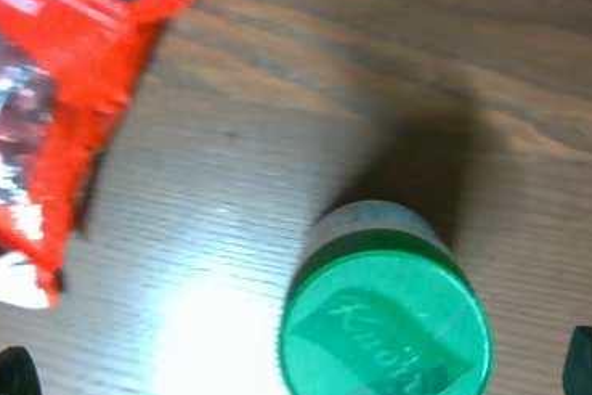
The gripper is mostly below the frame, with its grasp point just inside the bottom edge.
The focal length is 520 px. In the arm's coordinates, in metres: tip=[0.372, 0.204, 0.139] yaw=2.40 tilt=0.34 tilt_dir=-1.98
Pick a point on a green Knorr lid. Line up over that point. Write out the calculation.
Green Knorr lid: at (384, 331)
Where the gripper would land: (313, 287)
Offset right in the picture ≈ 0.021 m
Offset up in the picture ≈ -0.014 m
Picture right, in the arm's axes = (cos(yaw), sin(yaw)) = (cos(2.40), sin(2.40)) = (-0.737, 0.675)
Picture up, in the arm's axes = (-sin(yaw), cos(yaw)) = (-0.675, -0.737)
Move = offset right × picture right + offset up × picture up = 0.021 × (-0.737, 0.675) + (-0.014) × (-0.675, -0.737) = (-0.006, 0.024) m
Goal = tip + move = (0.372, 0.204) + (-0.006, 0.024) = (0.366, 0.228) m
Length of the move = √((-0.006)² + 0.024²) = 0.025 m
Lined up before moving (within 0.02 m)? 0.025 ≥ 0.02, so no
